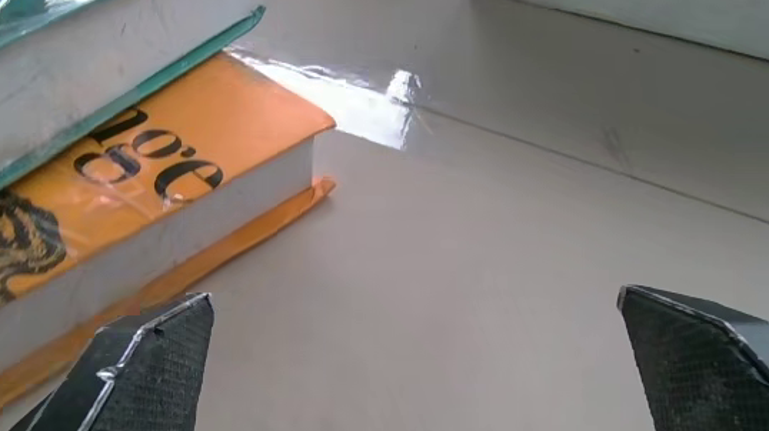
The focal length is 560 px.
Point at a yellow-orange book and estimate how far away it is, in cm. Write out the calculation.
Position in the image: (166, 181)
Edges: (57, 158), (134, 293)
Size in pixels = √((134 − 57)² + (293 − 158)²) = 155 px
Real size ≈ 4.3 cm
Depth = focal length × real size / size in pixels = 560 × 4.3 / 155 = 15.5 cm
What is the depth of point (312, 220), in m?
0.188
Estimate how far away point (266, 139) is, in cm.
16.7
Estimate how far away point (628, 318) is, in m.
0.098
